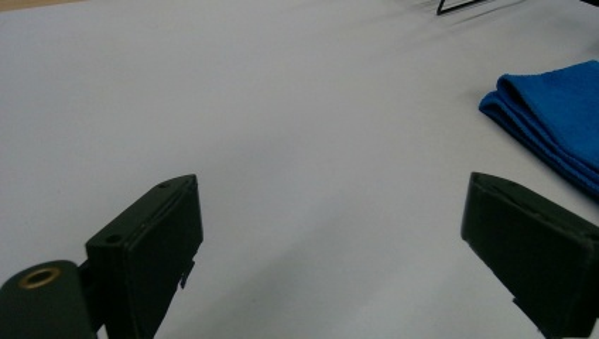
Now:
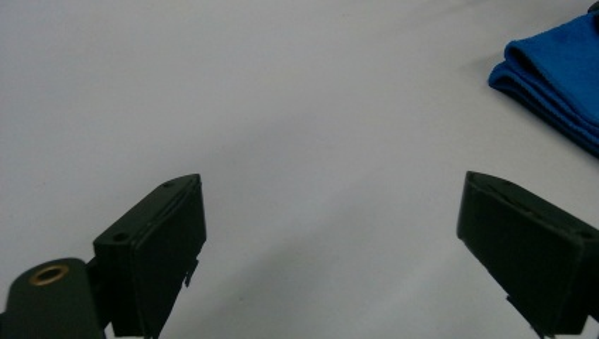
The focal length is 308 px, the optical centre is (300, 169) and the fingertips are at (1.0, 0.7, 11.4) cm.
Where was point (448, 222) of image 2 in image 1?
[445, 230]
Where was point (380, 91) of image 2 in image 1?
[375, 110]
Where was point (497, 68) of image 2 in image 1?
[488, 96]
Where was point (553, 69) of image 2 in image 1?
[539, 103]
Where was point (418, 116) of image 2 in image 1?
[411, 134]
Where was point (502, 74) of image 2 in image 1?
[491, 101]
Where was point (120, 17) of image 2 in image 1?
[127, 35]
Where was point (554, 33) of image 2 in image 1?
[545, 76]
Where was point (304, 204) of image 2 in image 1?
[302, 211]
